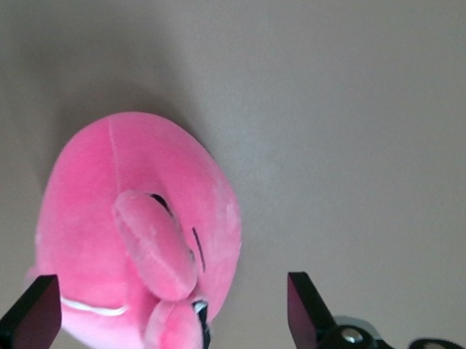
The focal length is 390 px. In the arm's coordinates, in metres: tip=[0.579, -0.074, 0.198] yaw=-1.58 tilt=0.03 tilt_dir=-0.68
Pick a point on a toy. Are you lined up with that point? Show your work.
Toy: pixel (132, 228)
Going straight down, the gripper lands at: (176, 246)
Offset right in the image ~ -0.023 m
Offset up in the image ~ 0.010 m
Image right, in the arm's axes = (cos(yaw), sin(yaw)) = (cos(-1.58), sin(-1.58)) = (-0.009, -1.000)
Image up, in the arm's axes = (-sin(yaw), cos(yaw)) = (1.000, -0.009)
Move = offset right * image right + offset up * image up = -0.023 * (-0.009, -1.000) + 0.010 * (1.000, -0.009) = (0.010, 0.023) m
Target = tip + move = (0.579, -0.074) + (0.010, 0.023) = (0.589, -0.051) m
Distance to move = sqrt(0.010**2 + 0.023**2) = 0.025 m
Lined up (within 0.02 m)? 0.025 >= 0.02, so no
